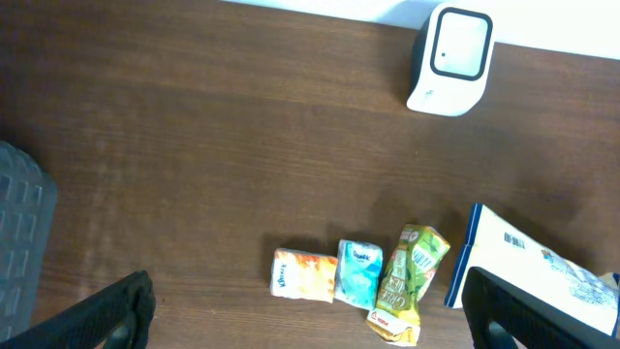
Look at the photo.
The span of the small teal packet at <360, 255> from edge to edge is 49 mm.
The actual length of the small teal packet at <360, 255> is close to 73 mm.
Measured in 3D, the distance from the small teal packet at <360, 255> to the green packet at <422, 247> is 71 mm.
